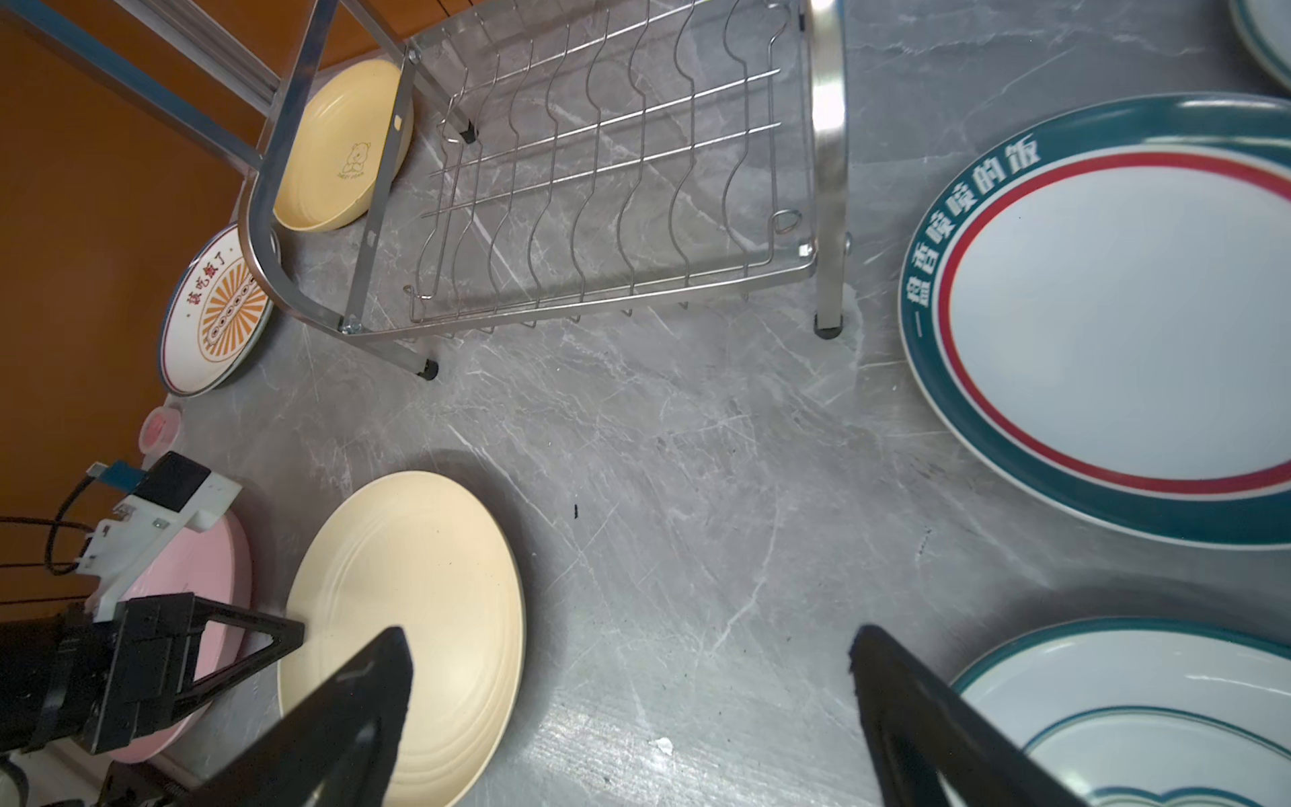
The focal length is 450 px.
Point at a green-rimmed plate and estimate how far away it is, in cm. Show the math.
Location: (1096, 276)
Edges: (1094, 107), (1094, 521)
Apparent span = 521 - 107 = 414 px
Actual span ≈ 19.4 cm
Depth = focal length * actual span / apparent span = 450 * 19.4 / 414 = 21.1 cm
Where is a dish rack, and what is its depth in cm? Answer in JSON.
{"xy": [634, 136], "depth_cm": 36.8}
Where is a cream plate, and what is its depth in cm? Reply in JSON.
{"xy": [410, 561], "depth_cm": 33.2}
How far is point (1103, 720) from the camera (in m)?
0.192
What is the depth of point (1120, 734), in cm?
19.0
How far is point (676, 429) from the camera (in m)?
0.292
